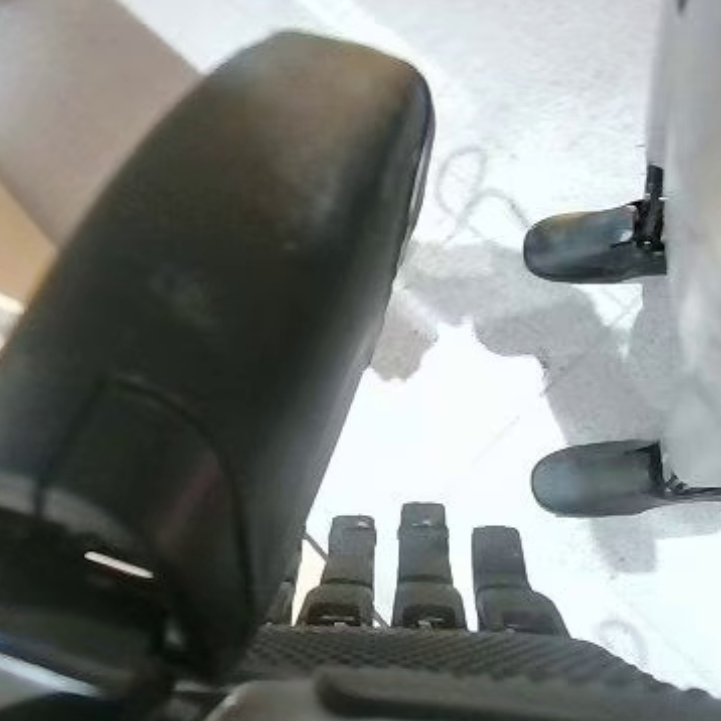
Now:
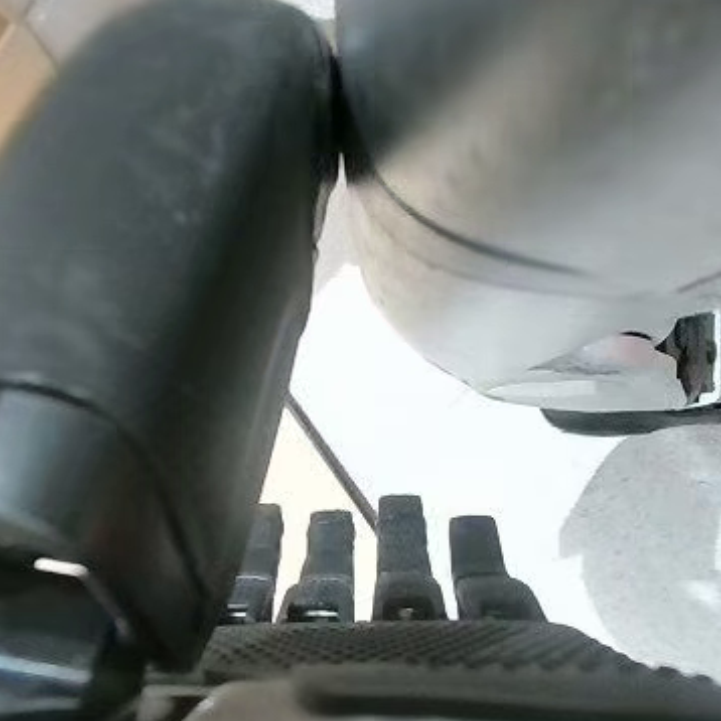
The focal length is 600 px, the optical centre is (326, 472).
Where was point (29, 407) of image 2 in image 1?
moved
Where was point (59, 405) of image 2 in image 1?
moved
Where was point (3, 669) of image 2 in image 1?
moved
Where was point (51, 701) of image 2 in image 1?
moved
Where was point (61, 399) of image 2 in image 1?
moved
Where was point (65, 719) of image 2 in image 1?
on the gripper
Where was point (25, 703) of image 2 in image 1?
moved
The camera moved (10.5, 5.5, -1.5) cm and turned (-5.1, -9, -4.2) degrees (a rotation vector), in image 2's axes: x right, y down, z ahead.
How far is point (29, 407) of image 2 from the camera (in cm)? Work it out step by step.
Match in image 1: it moved, so can't triangulate
Depth by eye ≈ 4.2 cm
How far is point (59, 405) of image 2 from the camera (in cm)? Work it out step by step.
Match in image 1: it moved, so can't triangulate
Depth by eye ≈ 4.2 cm
